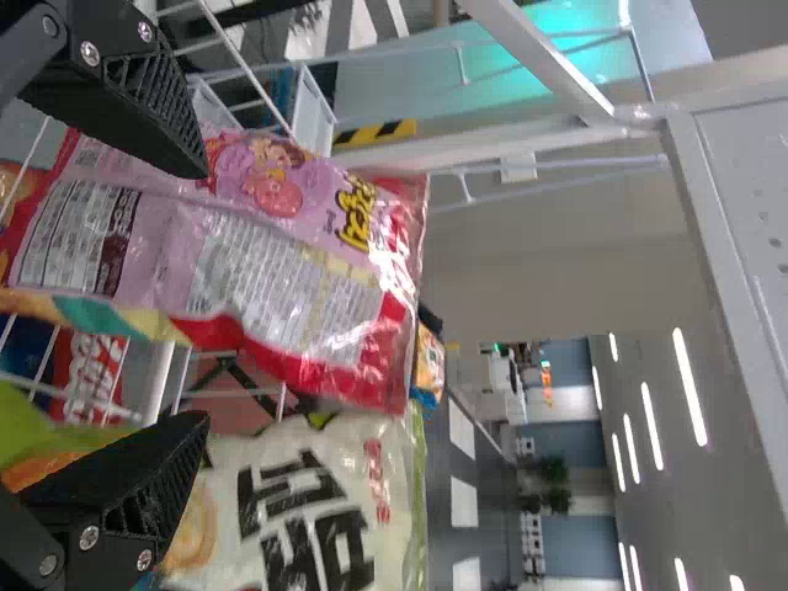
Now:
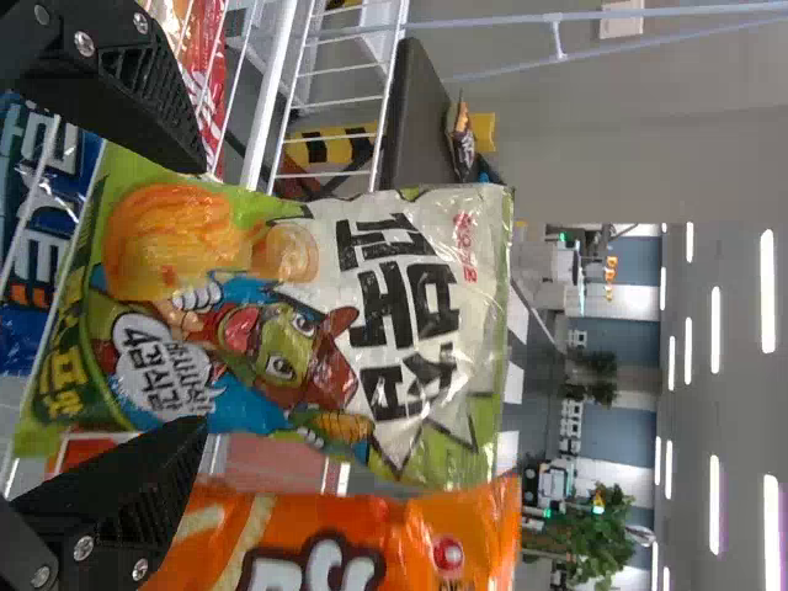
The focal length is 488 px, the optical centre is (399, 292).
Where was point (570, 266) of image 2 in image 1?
[508, 374]
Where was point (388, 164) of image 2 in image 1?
hidden
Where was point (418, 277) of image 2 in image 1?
[326, 531]
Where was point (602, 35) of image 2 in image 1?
[503, 180]
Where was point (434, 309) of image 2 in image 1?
[345, 564]
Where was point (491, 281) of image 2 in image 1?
[406, 514]
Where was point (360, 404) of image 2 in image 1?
out of view
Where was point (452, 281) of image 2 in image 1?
[364, 525]
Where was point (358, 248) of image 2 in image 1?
[262, 503]
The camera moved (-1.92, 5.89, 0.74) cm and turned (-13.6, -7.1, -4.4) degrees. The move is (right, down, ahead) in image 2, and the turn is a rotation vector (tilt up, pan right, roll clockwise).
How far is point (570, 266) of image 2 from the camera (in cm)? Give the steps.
Match in image 1: (508, 374)
Lens distortion: small
Corrected for the turn = (508, 374) rotated by (13.6, 7.1, 4.4) degrees = (569, 269)
Shift in y = 269 - 266 = 3 px, too small to triangulate
Depth by eye ~ 722.9 cm
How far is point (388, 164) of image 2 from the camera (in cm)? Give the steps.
Match in image 1: hidden, so can't triangulate
Depth by eye ~ 102.7 cm
